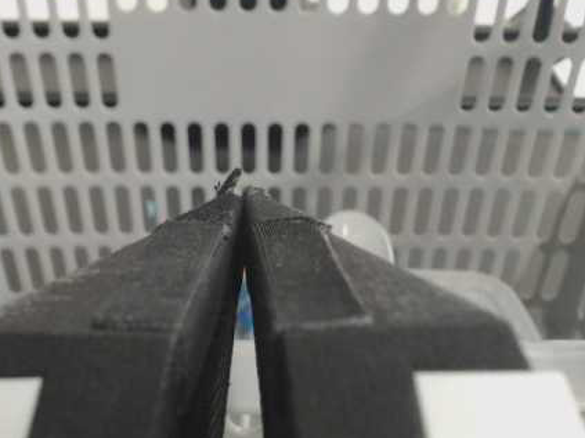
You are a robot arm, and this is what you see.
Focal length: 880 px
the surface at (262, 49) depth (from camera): 46 centimetres
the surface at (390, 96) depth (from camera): 49 centimetres
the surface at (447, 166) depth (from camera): 52 centimetres
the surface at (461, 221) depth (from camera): 54 centimetres
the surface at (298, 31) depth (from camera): 46 centimetres
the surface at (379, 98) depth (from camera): 49 centimetres
